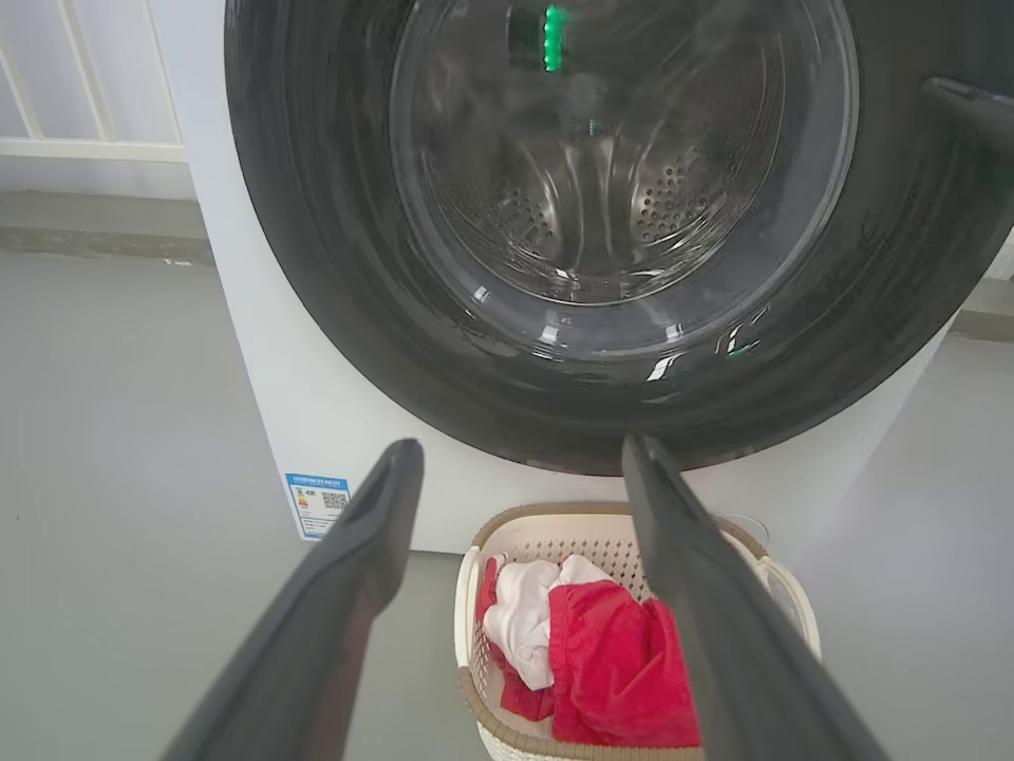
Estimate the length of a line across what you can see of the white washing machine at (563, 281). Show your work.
Physical size: about 55.1 cm
Endpoints: (222, 281), (976, 281)
Size in the image = 976 - 222 = 754 px
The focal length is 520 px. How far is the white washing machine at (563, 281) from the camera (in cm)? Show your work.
Depth = focal length * physical size / size in the image = 520 * 55.1 / 754 = 38.0 cm
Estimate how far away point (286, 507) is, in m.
0.69
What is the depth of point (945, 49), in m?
0.27
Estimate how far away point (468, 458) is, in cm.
51.9
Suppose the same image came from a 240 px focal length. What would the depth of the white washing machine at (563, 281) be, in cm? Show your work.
Depth = focal length * physical size / size in the image = 240 * 55.1 / 754 = 17.5 cm
